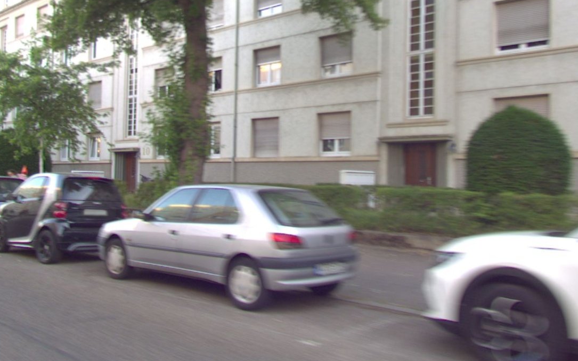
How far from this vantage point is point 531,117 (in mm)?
10990

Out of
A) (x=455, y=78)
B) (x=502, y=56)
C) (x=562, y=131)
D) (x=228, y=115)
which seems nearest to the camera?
(x=562, y=131)

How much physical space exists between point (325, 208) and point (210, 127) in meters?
7.96

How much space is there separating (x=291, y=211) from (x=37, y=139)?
17.7 meters

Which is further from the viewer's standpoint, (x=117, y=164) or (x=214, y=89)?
(x=117, y=164)

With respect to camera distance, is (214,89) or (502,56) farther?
(502,56)

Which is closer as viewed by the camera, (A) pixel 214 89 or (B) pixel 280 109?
(A) pixel 214 89

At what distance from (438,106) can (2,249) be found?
1398cm

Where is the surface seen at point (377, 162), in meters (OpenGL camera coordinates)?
(3.19, 0.65, -19.47)

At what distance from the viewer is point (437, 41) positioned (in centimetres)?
1830

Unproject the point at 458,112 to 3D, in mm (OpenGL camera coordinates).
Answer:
(5554, 2176, -17647)

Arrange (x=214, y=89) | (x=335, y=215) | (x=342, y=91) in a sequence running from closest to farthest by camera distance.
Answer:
(x=335, y=215)
(x=214, y=89)
(x=342, y=91)

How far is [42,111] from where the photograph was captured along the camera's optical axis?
62.1 ft

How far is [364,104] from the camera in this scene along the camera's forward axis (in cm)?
1976

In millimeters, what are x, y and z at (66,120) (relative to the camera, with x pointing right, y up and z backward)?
(-8398, 2207, -19616)

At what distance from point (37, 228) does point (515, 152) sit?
9088 millimetres

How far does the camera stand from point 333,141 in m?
21.4

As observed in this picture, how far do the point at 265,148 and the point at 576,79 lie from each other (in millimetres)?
12021

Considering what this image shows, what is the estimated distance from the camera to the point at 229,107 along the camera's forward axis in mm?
24239

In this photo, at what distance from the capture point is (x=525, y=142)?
10.7 metres

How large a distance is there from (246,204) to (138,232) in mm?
1876

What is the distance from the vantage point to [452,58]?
17861 mm

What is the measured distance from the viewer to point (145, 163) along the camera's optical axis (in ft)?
92.1
